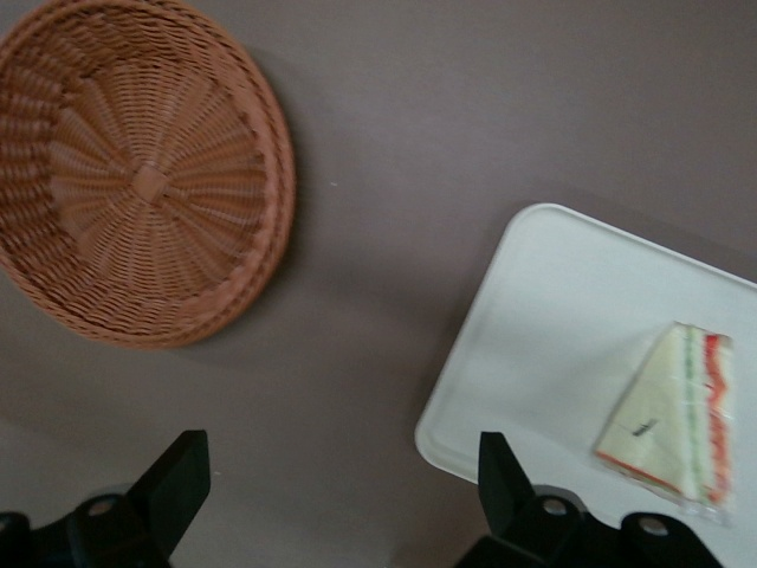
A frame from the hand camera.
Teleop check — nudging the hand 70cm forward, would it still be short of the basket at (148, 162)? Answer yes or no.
No.
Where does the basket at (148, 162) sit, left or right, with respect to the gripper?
Left.
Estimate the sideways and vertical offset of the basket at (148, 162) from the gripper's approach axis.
20.0cm left and 12.5cm up.
